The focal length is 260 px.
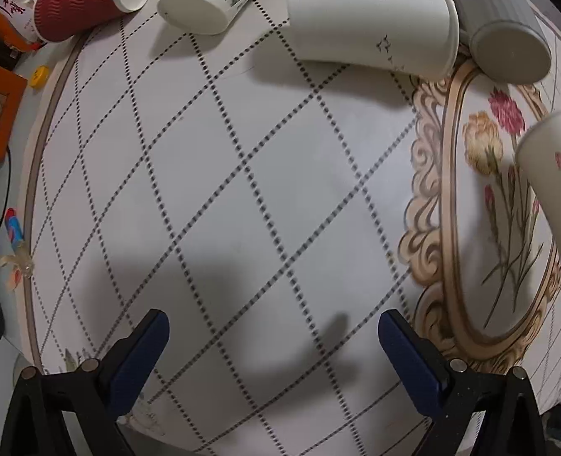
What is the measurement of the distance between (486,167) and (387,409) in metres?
0.19

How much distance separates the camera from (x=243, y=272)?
0.14m

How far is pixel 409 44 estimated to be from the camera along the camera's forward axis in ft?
0.31

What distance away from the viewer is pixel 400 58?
106 millimetres

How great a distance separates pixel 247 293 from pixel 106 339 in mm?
123

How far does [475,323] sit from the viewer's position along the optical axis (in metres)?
0.14

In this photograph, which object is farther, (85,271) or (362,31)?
(85,271)

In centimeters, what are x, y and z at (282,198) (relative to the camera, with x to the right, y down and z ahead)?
(0.1, -1.7, 14.4)

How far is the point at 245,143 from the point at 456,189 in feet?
0.46

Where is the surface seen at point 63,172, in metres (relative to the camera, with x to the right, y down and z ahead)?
(-0.179, -0.048, 0.151)

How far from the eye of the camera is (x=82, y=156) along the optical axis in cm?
15.0

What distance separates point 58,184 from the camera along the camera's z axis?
151 millimetres

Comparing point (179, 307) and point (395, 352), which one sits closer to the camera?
point (395, 352)

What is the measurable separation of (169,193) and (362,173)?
117 mm

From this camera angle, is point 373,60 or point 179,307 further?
point 179,307

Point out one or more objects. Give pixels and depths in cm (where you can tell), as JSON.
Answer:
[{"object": "flower medallion", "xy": [498, 220]}, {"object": "patterned tablecloth", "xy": [228, 203], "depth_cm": 14.5}, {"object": "grey ribbed cup", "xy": [502, 33]}, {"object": "red ribbed cup", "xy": [83, 0]}]

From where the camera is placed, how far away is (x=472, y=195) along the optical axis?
138 millimetres

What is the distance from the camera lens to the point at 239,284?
0.14 metres
